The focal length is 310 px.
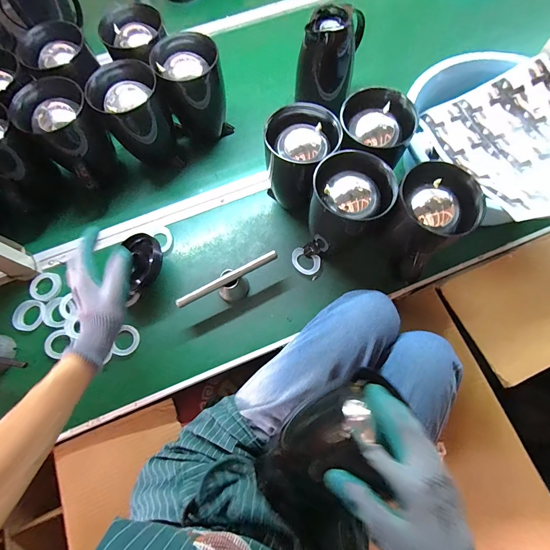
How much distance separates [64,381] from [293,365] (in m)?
0.298

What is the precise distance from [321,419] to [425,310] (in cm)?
33.2

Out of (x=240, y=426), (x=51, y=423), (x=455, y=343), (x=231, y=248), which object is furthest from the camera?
(x=231, y=248)

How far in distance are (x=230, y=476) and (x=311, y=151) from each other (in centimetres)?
51.5

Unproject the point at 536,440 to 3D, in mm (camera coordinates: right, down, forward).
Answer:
(598, 379, 698)

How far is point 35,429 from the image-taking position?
0.344 meters

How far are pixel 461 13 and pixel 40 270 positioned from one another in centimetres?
126.6

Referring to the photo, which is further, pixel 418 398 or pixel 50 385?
pixel 418 398

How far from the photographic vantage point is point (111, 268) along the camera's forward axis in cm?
40.7

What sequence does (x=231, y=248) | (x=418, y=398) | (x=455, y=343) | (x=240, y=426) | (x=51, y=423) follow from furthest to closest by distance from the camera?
(x=231, y=248), (x=455, y=343), (x=240, y=426), (x=418, y=398), (x=51, y=423)

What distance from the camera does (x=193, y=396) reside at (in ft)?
1.977

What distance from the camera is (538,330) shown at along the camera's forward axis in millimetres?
557

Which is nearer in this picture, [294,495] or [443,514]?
[443,514]

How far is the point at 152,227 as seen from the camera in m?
0.658

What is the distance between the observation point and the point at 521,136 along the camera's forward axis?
1.959 ft

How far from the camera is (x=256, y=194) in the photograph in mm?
687

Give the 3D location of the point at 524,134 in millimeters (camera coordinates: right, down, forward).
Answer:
(487, -275, 596)

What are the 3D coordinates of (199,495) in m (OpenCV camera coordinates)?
(-0.092, 0.267, 0.371)

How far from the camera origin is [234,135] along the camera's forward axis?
0.744m

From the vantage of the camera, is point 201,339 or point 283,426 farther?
point 201,339

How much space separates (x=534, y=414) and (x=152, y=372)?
2.798 ft

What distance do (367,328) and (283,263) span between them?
23.7 centimetres

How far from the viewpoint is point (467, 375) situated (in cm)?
53.7
